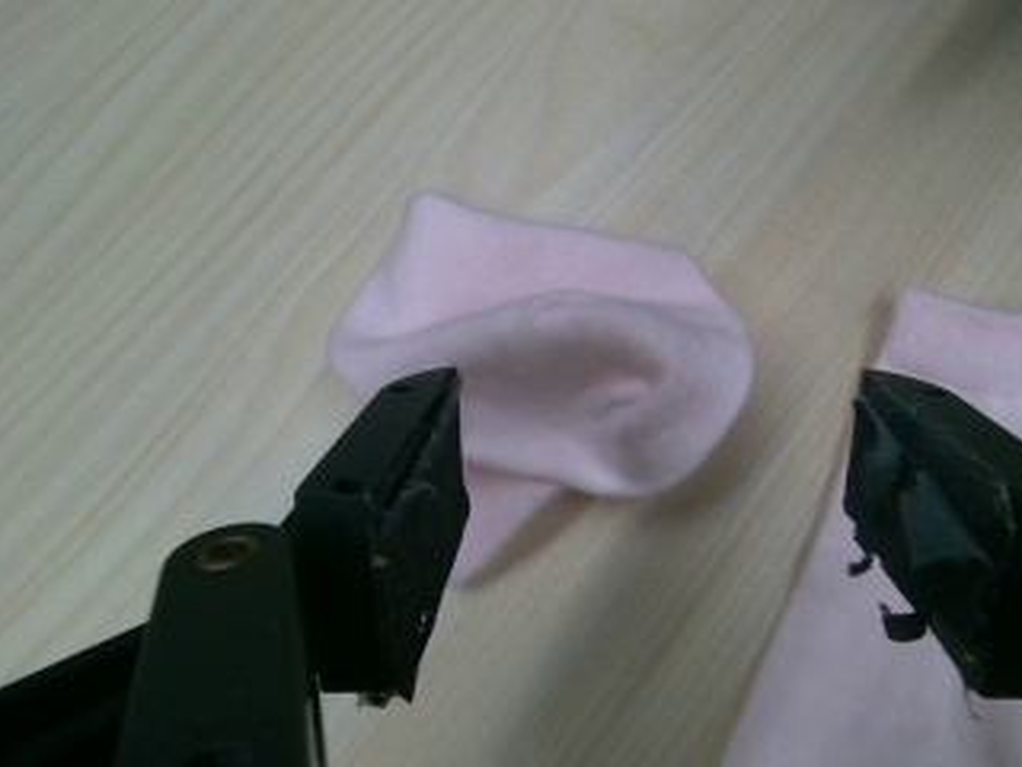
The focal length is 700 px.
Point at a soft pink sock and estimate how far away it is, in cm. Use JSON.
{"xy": [589, 333], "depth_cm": 13.8}
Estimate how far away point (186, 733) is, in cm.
4.9
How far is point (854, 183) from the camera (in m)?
0.177
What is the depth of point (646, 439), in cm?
14.7
